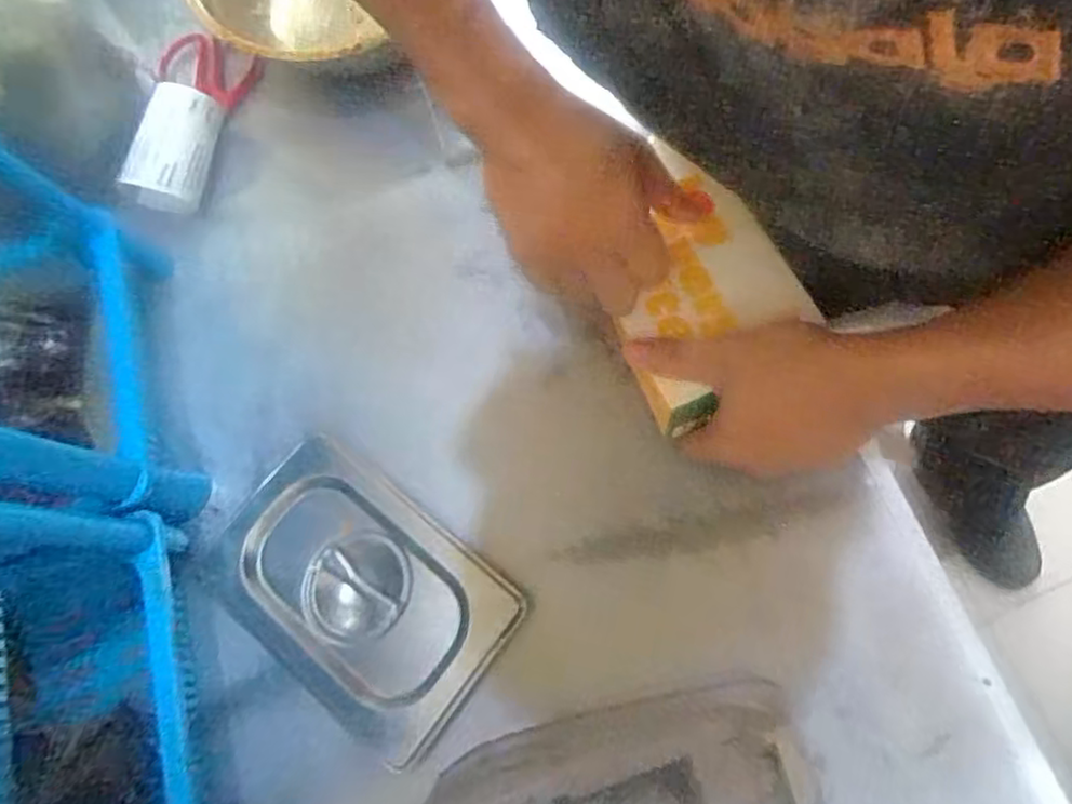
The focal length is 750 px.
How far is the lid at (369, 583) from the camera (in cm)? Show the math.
Edges: (245, 500), (473, 691)
Actual span ~ 17.7 cm
Span in pixels = sqrt((473 - 245)**2 + (691 - 500)**2) = 297 px
Distance = focal length * actual span / span in pixels = 750 * 17.7 / 297 = 44.7 cm
